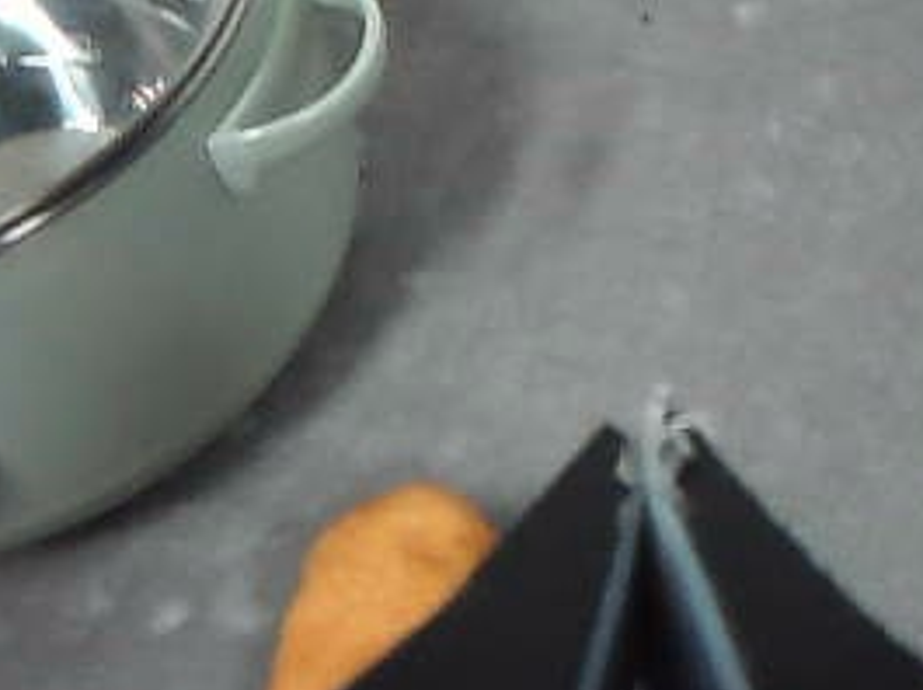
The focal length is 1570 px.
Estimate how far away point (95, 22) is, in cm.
54.4
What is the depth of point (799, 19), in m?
0.604
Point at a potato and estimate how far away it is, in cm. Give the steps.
Position in the image: (374, 601)
Edges: (269, 663), (467, 498)
Size in pixels = sqrt((467 - 269)^2 + (663 - 498)^2) = 258 px
Actual size ≈ 6.5 cm
Distance from the camera = focal length * actual size / size in pixels = 1570 * 6.5 / 258 = 39.6 cm
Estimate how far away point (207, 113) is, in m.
0.422
